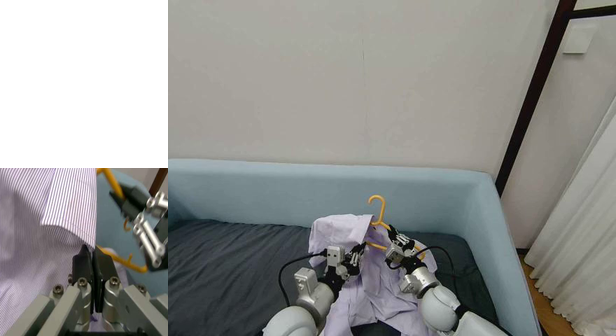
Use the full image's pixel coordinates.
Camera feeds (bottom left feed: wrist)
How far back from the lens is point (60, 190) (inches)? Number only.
4.9

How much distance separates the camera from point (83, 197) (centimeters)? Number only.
13.1

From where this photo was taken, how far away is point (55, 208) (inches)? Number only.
4.7

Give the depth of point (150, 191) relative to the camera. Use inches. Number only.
30.8

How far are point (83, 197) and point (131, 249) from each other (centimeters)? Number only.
66.0

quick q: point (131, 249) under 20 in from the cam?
no

